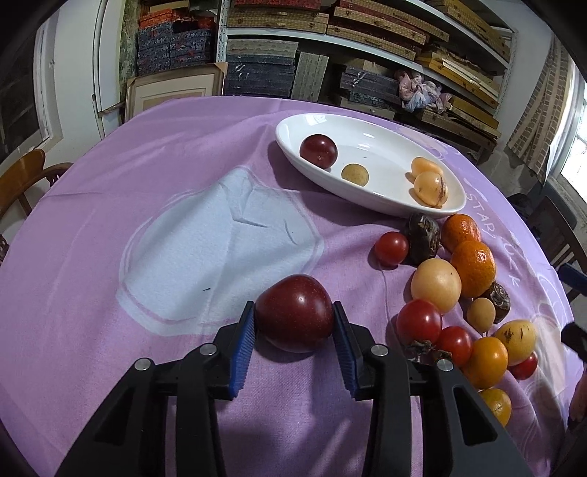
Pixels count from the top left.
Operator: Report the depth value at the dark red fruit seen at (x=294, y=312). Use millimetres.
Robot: about 96 millimetres
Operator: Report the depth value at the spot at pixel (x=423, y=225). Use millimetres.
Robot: about 154 millimetres
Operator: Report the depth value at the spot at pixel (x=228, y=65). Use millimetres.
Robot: about 925 millimetres
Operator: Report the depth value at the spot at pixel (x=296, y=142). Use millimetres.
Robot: about 261 millimetres
